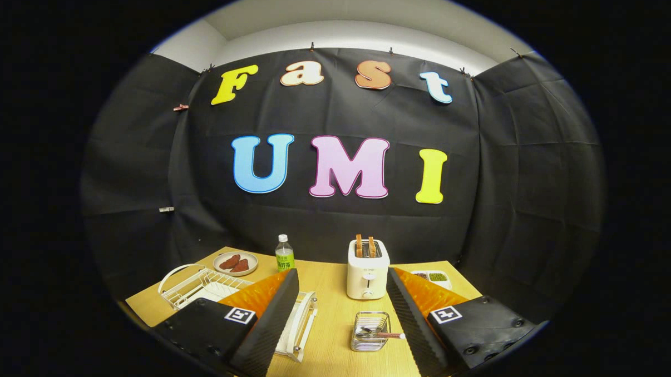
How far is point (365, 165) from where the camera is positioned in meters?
0.761

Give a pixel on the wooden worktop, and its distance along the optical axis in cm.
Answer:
(330, 302), 45.1 cm

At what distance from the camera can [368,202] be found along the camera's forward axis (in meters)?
0.773

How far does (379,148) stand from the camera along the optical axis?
0.755 metres

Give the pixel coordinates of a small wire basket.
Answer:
(371, 331)

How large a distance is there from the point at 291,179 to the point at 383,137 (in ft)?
1.474

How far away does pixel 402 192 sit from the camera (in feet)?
2.522

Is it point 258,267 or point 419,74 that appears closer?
point 258,267

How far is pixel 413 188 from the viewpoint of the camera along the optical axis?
2.517ft

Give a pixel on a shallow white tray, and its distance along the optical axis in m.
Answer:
(434, 277), 0.529 m

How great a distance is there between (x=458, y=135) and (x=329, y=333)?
1069 mm

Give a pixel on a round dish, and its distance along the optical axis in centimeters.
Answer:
[236, 263], 59.2 centimeters

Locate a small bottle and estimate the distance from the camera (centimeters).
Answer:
(285, 252), 52.5 centimeters

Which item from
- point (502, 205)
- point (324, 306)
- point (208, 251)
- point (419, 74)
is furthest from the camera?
point (208, 251)

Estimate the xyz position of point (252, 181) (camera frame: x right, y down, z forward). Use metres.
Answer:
(-0.377, -0.041, 0.773)

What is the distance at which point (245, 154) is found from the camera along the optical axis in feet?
2.514

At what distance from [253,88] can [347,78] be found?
1.579 feet

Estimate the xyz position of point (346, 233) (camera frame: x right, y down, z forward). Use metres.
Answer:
(0.049, 0.230, 0.784)

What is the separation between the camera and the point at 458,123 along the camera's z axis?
73.8cm

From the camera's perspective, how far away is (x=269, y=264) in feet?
2.185

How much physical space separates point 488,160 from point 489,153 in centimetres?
4.4

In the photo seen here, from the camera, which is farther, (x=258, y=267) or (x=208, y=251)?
(x=208, y=251)

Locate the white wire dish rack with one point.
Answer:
(192, 284)
